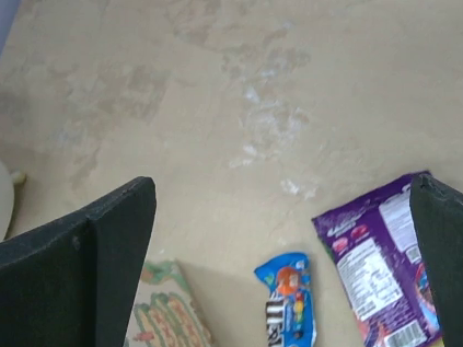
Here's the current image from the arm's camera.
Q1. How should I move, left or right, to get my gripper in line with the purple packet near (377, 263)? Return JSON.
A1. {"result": "right"}

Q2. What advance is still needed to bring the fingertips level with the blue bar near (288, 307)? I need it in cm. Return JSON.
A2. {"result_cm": 5.9}

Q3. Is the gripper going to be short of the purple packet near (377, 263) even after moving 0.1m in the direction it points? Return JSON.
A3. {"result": false}

